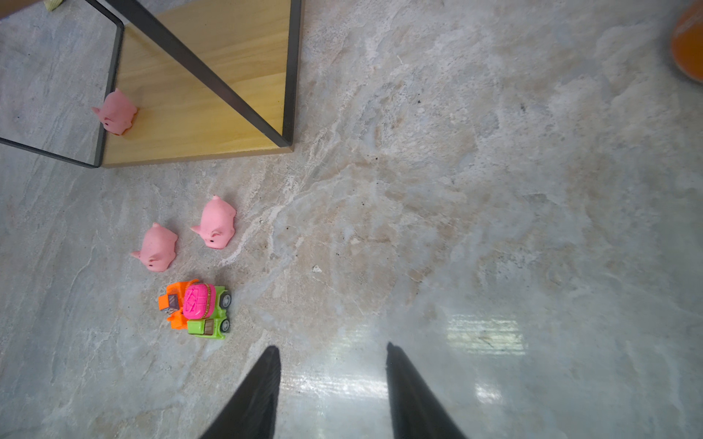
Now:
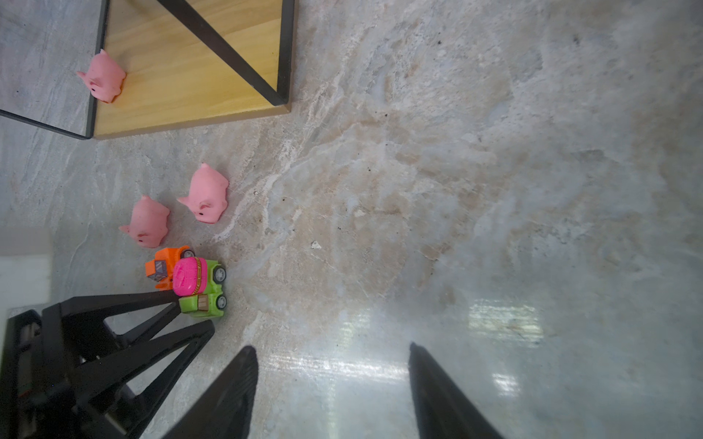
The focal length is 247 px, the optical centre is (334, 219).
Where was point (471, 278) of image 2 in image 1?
[449, 297]
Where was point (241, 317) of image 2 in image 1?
[247, 336]
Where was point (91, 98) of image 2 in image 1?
[101, 129]
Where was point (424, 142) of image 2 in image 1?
[408, 182]
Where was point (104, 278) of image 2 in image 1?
[107, 301]
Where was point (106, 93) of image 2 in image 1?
[118, 127]
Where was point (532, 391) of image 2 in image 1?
[500, 391]
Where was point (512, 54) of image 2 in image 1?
[475, 115]
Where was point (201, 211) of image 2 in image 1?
[212, 238]
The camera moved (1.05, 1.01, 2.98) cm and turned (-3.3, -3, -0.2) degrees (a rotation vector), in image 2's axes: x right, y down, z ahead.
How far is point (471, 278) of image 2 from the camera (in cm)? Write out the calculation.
Match in image 1: (449, 297)
Lens distortion: small
Without the rotation = (449, 297) rotated by (3.3, 3, 0.2) degrees = (463, 284)
Parallax in x = 463 - 471 = -8 px, too small to triangulate
Depth by eye ≈ 15.7 cm
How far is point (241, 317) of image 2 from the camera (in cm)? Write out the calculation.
Match in image 1: (247, 336)
Lens distortion: small, but non-square pixels can throw off triangulation
Depth by eye ≈ 21.7 cm
